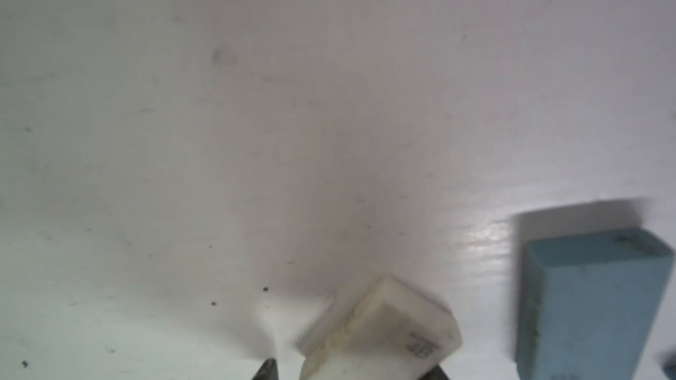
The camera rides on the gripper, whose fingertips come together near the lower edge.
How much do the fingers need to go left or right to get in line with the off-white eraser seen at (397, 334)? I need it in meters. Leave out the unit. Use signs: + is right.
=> 0.012
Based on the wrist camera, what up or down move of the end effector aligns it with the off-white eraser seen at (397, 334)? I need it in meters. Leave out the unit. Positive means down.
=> -0.027
